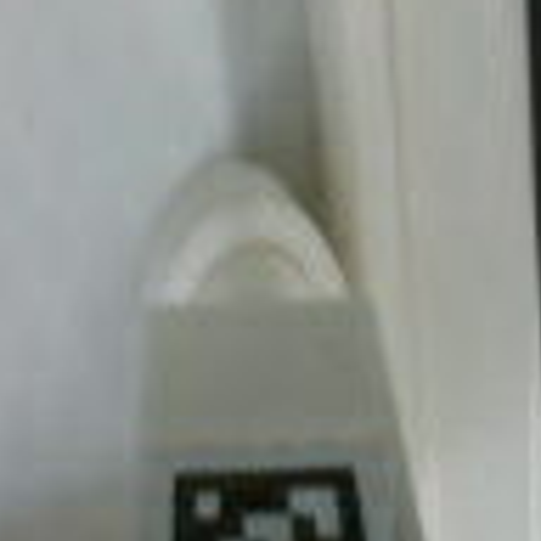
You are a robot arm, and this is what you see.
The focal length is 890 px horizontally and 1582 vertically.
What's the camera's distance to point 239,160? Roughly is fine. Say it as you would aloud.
Sixteen centimetres

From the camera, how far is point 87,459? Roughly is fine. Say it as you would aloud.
Sixteen centimetres

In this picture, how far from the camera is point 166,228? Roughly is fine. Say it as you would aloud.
Sixteen centimetres

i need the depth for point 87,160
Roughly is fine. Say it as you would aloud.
Sixteen centimetres

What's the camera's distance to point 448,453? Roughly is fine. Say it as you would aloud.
Fifteen centimetres

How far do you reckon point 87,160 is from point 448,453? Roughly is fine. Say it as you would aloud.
Seven centimetres

